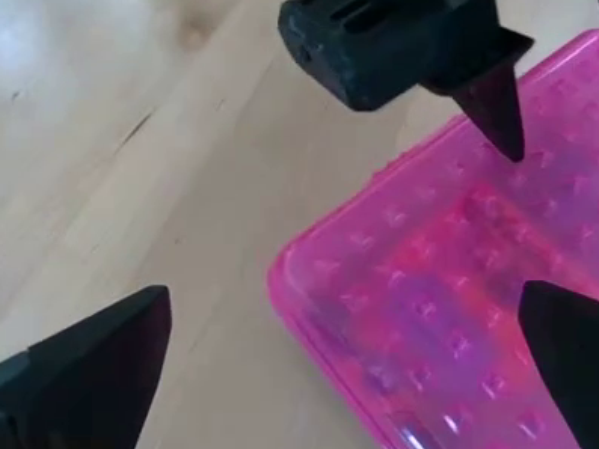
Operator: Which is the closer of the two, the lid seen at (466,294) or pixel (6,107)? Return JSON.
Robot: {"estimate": "lid seen at (466,294)"}
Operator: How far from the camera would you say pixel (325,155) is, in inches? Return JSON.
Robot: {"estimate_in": 11.1}
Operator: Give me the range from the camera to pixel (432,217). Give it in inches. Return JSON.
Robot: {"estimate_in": 8.7}
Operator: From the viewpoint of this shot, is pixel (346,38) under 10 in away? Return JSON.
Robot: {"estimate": true}
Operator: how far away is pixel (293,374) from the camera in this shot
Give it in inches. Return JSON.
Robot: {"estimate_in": 8.9}
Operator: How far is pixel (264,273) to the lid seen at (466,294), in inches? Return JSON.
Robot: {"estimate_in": 3.9}
